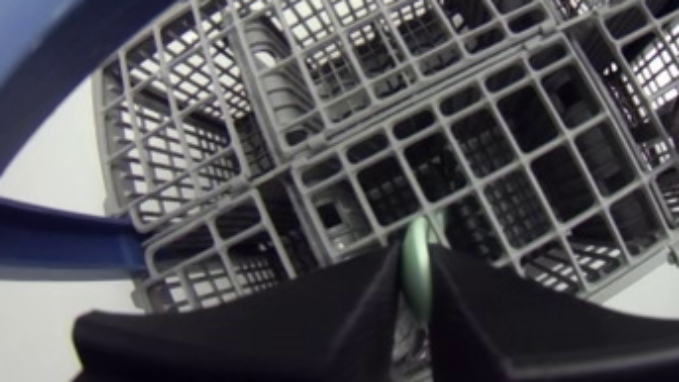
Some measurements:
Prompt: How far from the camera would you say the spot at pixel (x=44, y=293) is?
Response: Approx. 30.5 centimeters

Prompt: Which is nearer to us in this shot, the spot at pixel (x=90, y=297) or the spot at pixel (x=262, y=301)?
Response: The spot at pixel (x=262, y=301)

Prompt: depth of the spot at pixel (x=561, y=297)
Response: Approx. 6.4 centimeters

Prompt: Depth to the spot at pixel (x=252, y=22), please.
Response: Approx. 14.4 centimeters

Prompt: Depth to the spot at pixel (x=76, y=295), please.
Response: Approx. 29.5 centimeters

